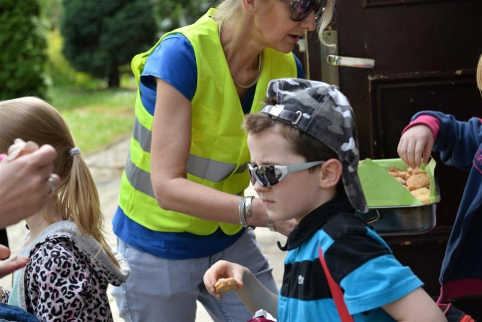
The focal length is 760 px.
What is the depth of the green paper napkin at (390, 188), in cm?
235.4
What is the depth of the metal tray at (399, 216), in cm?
230.9
